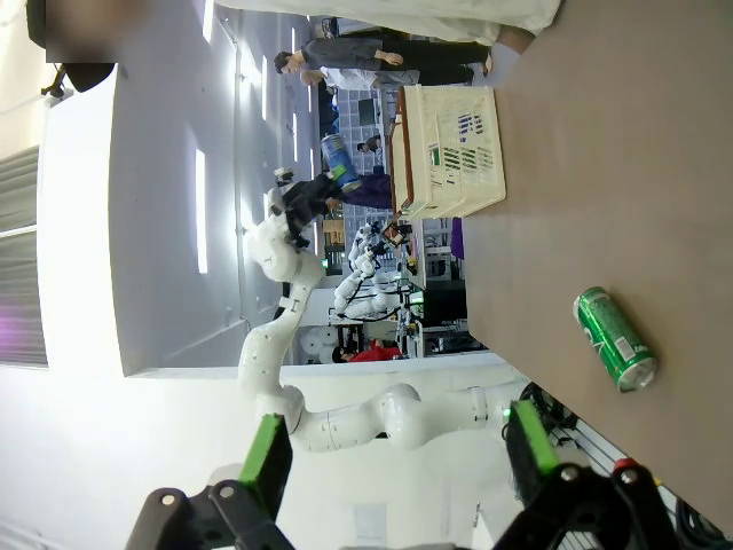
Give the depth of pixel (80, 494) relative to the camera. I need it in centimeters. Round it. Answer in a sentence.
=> Seen from the camera, pixel (80, 494) lies at a depth of 194 cm.
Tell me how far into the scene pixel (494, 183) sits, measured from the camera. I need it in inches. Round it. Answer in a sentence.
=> Relative to the camera, pixel (494, 183) sits at a depth of 32 in.
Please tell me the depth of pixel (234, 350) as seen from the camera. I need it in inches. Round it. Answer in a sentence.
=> From the lens, pixel (234, 350) is about 152 in away.
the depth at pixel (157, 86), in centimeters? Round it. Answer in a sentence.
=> The z-distance from the camera to pixel (157, 86) is 234 cm.
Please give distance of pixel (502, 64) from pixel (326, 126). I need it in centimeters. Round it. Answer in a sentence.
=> The segment joining pixel (502, 64) and pixel (326, 126) has a length of 471 cm.
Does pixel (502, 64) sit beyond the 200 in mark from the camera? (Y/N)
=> N
